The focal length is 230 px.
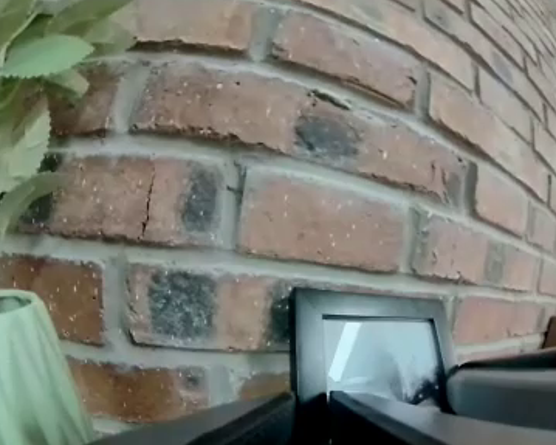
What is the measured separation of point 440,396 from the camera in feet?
0.308

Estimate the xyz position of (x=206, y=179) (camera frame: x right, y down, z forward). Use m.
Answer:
(-0.037, -0.023, 0.126)

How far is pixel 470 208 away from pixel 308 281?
0.497ft

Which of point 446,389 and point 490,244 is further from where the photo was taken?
point 490,244

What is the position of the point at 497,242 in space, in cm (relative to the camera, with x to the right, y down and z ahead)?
(20.6, 0.7, 16.6)

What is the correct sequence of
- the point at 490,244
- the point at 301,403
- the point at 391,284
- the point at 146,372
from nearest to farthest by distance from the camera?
the point at 301,403, the point at 146,372, the point at 391,284, the point at 490,244

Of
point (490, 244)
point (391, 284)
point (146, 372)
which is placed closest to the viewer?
point (146, 372)

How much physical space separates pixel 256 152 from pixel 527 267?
1.009 feet

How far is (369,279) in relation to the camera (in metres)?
0.139

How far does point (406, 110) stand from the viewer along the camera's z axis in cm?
15.1

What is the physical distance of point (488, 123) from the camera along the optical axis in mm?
170

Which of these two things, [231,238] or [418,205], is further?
[418,205]

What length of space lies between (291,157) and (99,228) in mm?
110

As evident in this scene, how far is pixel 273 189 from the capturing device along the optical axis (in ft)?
0.431

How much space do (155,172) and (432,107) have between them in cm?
19.3

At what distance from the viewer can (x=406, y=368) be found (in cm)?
10.4

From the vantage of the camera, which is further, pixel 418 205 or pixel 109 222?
pixel 418 205

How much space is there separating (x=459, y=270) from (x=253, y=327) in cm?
16.7

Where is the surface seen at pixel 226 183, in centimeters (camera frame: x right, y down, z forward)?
(-2.7, -2.1, 12.8)

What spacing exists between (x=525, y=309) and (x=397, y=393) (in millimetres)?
247

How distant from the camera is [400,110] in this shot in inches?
5.92

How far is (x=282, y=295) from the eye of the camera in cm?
12.8

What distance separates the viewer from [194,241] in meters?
0.123
